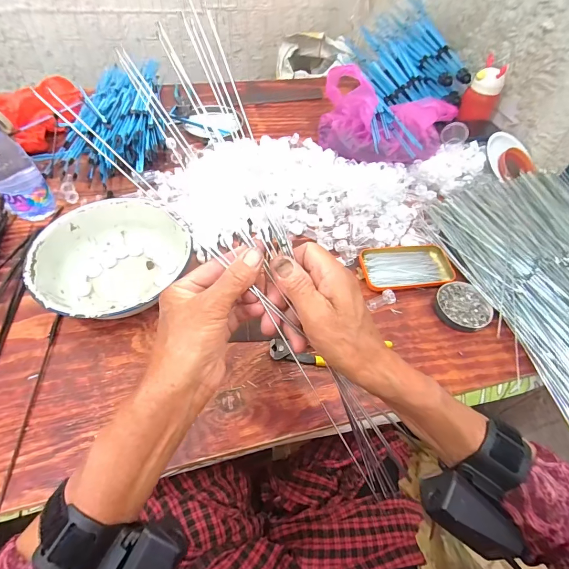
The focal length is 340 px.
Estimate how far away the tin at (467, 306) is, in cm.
52.2
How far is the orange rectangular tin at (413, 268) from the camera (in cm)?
55.7
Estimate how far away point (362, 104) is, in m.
0.658
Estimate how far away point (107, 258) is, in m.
0.468
